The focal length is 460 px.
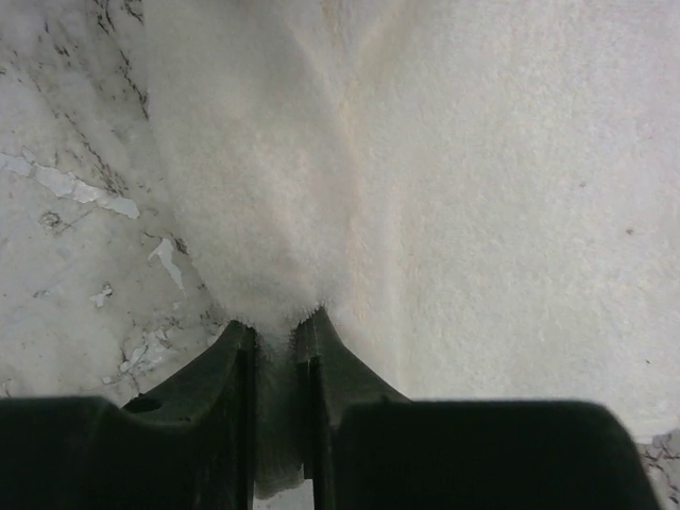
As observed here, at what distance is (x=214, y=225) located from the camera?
0.127 meters

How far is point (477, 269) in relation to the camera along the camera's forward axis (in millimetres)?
166

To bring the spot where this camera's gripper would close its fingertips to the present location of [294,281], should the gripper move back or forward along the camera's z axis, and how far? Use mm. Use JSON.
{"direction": "back", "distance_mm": 20}

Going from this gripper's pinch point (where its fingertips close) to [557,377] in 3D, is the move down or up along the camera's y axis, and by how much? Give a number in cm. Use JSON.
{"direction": "down", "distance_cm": 2.6}

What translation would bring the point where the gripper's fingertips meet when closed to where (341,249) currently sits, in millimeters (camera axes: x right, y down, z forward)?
(19, -21, 2)

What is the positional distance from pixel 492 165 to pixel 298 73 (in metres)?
0.073

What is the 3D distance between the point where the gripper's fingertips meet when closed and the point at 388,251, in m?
0.042

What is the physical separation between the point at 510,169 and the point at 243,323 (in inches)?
4.10

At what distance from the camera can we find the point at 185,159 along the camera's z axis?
0.129 meters

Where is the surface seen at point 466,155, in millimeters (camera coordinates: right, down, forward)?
(42, -33, 159)

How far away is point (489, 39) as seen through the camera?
153 mm

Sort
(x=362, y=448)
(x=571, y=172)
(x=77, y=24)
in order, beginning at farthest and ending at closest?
(x=571, y=172) > (x=77, y=24) > (x=362, y=448)

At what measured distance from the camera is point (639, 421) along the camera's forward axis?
0.602ft

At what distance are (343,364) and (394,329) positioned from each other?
7.3 cm

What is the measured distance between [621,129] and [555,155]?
0.085 feet

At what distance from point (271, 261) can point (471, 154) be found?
79 mm

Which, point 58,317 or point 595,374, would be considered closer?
point 58,317

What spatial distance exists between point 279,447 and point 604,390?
0.426ft

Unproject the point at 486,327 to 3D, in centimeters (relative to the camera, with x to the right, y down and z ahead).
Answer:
(5.2, 2.6, 16.9)

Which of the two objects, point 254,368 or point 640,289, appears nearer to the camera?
point 254,368

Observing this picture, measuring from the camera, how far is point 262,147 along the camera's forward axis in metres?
0.127

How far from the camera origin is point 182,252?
6.07 inches

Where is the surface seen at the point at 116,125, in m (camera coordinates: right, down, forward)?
(-0.074, -0.043, 0.146)

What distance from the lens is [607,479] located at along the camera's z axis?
0.104 ft

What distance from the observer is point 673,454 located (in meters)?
0.200

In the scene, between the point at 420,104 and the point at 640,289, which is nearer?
the point at 420,104

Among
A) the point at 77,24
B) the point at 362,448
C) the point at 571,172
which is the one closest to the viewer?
the point at 362,448
